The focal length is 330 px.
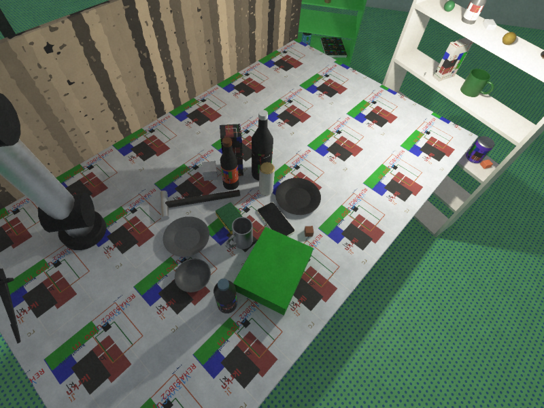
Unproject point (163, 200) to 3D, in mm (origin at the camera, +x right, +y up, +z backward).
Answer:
(-385, 13, -1181)

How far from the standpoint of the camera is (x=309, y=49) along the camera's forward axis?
1.801 metres

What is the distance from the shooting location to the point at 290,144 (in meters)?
1.397

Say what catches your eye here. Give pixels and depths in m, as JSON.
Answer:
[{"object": "box", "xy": [273, 270], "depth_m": 1.014}, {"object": "can", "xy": [266, 178], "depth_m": 1.156}, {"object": "bottle", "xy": [226, 296], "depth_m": 0.892}, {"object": "hammer", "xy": [191, 200], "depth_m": 1.189}]

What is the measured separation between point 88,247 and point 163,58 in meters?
0.758

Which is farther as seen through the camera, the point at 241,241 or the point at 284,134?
the point at 284,134

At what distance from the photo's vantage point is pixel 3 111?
67.6cm

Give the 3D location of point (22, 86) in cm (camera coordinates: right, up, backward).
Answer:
(-73.8, 34.9, -98.5)

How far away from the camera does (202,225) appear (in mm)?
1144

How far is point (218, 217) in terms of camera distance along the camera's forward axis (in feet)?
3.839

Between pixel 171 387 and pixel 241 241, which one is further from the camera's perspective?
pixel 241 241

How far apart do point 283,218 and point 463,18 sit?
1.066m

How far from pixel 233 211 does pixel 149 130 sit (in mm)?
564

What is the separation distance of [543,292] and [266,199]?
161.8 centimetres

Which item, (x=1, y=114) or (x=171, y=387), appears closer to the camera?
(x=1, y=114)

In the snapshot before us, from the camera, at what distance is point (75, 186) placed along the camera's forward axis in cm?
122.8

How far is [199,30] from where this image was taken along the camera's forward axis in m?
1.339

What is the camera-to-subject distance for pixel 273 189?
4.071 feet
